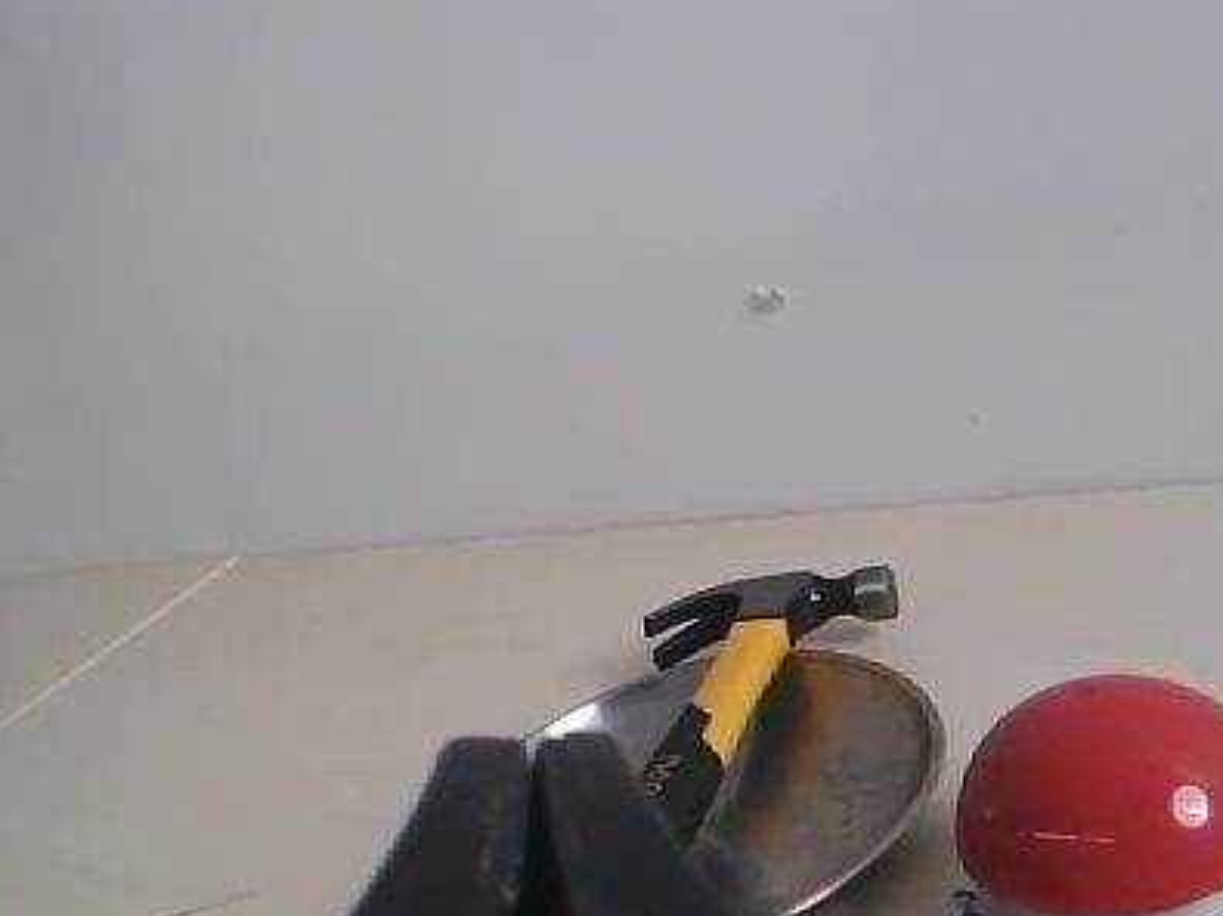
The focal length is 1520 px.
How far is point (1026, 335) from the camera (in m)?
0.724
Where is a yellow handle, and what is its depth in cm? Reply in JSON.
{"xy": [757, 645], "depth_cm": 64.0}
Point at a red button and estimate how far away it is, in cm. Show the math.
Location: (1122, 793)
Edge pixels: (1130, 676), (1130, 914)
Size in the image = 914 − 676 = 238 px
Real size ≈ 6.8 cm
Depth = focal length × real size ÷ size in the image = 1520 × 6.8 ÷ 238 = 43.4 cm
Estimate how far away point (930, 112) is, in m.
0.701
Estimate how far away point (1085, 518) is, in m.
0.711
